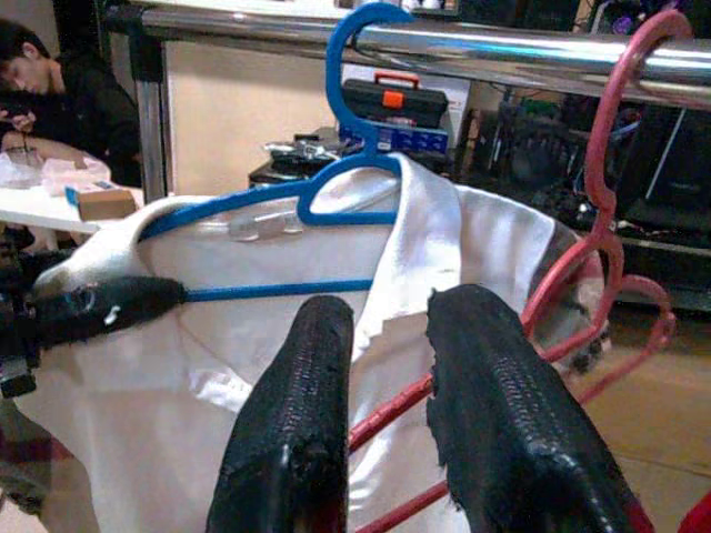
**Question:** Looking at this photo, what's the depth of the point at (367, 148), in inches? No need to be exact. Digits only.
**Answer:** 11

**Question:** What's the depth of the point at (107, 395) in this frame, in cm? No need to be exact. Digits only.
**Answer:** 27

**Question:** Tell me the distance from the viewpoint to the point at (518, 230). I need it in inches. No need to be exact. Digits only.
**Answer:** 11

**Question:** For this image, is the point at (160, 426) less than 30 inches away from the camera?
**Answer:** Yes

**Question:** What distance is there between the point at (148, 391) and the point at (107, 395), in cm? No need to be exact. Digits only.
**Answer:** 2

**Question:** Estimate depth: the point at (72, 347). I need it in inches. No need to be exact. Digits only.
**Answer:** 10

